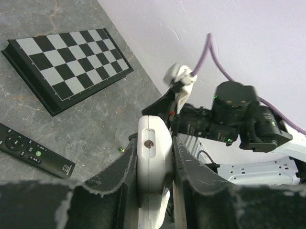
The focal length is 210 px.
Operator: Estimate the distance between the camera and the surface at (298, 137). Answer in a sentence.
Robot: The surface at (298, 137) sits about 0.387 m away.
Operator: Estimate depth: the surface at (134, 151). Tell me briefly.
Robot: Estimated at 0.112 m.
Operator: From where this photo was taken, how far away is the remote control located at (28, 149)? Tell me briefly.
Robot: 0.357 m, roughly.
